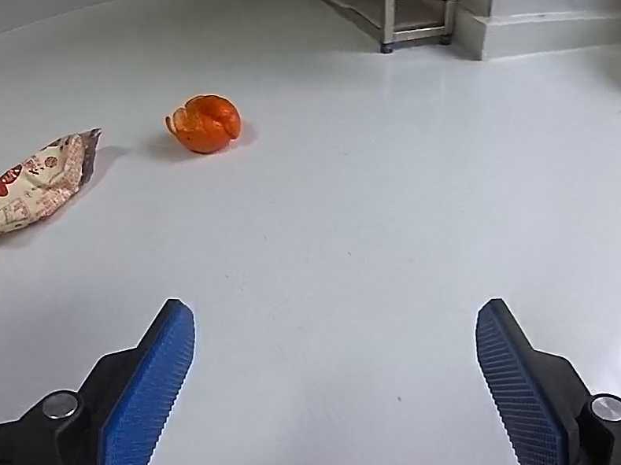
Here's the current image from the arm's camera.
Which way the wrapper moves to reach the peel, left or right in the image: right.
Vertical direction of the wrapper from the peel in the frame: down
